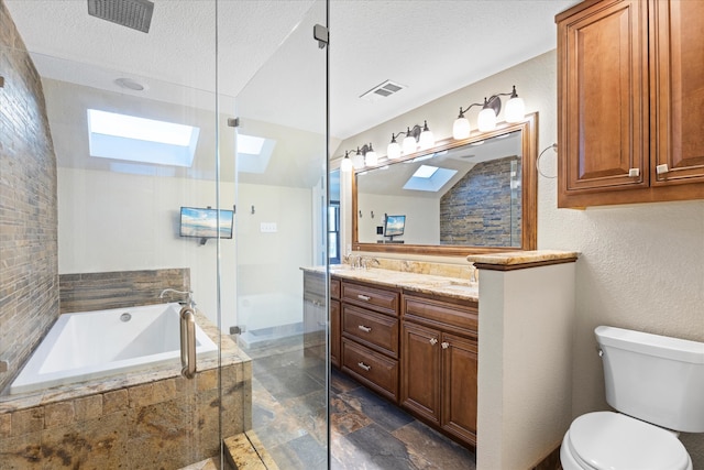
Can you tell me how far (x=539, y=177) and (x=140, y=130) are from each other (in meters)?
3.07

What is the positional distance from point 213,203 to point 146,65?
1.23m

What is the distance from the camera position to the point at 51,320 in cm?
222

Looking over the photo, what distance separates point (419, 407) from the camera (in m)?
2.06

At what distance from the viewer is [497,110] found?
2.24 meters

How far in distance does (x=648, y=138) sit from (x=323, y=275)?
56.8 inches

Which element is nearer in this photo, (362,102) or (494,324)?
(494,324)

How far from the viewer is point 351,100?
2779 mm

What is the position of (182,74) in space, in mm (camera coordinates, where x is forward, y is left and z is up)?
(2393, 1240, 1172)

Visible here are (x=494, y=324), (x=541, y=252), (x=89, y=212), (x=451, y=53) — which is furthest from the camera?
(x=89, y=212)

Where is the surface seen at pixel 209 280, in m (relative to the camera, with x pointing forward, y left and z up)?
(3.04, 1.32, -0.42)

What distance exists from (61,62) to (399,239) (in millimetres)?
2801

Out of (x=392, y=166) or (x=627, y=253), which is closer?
(x=627, y=253)

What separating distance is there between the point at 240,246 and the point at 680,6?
2372 millimetres

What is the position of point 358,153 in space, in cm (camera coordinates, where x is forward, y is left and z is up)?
(354, -7, 88)

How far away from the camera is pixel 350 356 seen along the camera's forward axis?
2.66 m

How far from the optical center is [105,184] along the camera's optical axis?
255cm

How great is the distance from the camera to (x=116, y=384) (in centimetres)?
149

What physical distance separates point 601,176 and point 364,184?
2283 mm

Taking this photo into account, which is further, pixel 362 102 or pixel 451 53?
pixel 362 102

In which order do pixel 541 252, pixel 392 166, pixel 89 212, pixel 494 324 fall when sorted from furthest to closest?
pixel 392 166 → pixel 89 212 → pixel 541 252 → pixel 494 324

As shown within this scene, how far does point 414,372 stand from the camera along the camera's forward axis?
6.93ft

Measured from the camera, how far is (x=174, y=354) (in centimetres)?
179
